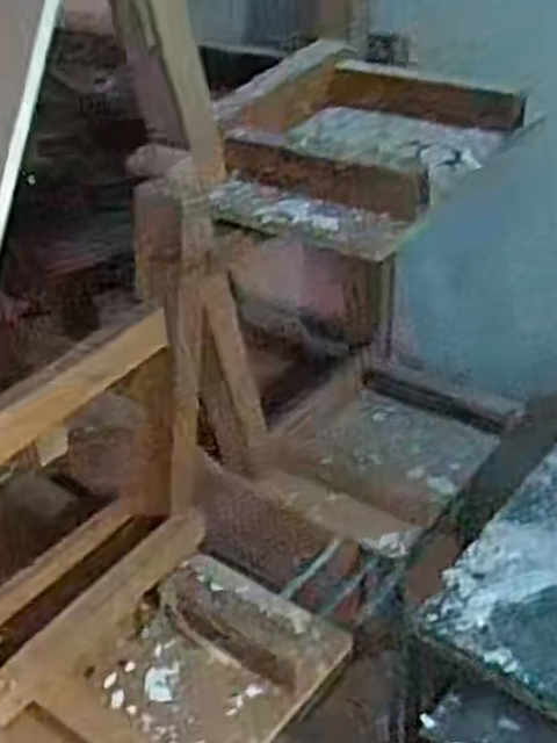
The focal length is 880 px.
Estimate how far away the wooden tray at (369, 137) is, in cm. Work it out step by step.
Endpoints: (215, 103), (468, 176)
Real size ≈ 24.4 cm
Apparent size = √((468 − 215)² + (176 − 103)²) = 263 px
Depth = focal length × real size / apparent size = 880 × 24.4 / 263 = 81.6 cm
